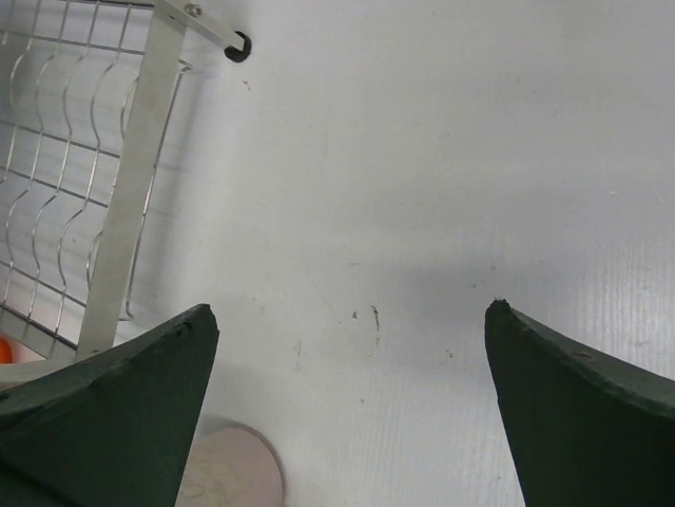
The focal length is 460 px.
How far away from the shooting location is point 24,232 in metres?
0.45

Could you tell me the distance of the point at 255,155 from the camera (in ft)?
1.21

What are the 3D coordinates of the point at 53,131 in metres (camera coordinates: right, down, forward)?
(-0.263, -0.113, 0.424)

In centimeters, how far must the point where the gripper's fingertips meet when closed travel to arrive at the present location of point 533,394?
6.4

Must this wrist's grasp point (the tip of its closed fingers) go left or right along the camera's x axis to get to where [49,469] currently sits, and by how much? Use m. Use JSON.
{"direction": "left", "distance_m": 0.045}

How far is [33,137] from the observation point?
1.415 feet

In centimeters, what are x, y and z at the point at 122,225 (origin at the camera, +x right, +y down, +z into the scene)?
(-15.9, -2.1, 33.8)

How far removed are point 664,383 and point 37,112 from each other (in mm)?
510

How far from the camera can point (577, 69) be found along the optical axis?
27.2 centimetres

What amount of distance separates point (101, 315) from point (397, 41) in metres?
0.29

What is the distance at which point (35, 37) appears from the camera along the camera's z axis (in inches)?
16.56

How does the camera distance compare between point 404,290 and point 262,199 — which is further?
point 262,199

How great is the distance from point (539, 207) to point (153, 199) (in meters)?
0.32

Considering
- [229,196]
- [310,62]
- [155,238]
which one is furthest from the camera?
[155,238]

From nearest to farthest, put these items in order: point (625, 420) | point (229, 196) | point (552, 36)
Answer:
point (625, 420)
point (552, 36)
point (229, 196)

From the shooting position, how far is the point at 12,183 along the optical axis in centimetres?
44.7

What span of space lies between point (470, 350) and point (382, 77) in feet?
0.65

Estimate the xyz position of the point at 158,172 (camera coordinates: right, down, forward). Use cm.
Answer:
(-16.1, -7.3, 41.0)

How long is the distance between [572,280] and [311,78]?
235 mm

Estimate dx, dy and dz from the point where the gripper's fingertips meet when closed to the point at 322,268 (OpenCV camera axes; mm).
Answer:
(-14, -6, 192)

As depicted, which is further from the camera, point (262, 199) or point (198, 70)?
point (198, 70)

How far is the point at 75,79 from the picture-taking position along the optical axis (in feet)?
1.34

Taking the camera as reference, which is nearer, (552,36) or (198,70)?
(552,36)

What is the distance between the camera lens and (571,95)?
273 mm

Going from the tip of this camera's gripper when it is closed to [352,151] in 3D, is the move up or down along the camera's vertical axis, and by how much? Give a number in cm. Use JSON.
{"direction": "up", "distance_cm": 9.2}

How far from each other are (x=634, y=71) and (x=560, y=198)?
0.08 m

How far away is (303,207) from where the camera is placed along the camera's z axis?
350 millimetres
